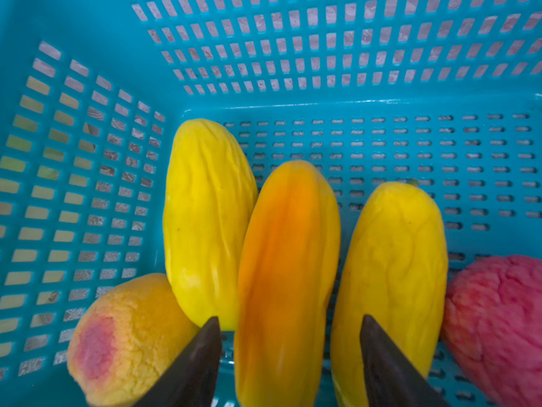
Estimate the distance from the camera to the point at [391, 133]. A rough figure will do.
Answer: Somewhere near 160 mm.
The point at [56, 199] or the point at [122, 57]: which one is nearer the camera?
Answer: the point at [56, 199]
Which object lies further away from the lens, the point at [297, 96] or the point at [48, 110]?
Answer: The point at [297, 96] is further.
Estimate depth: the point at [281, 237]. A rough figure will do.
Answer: Around 107 mm.
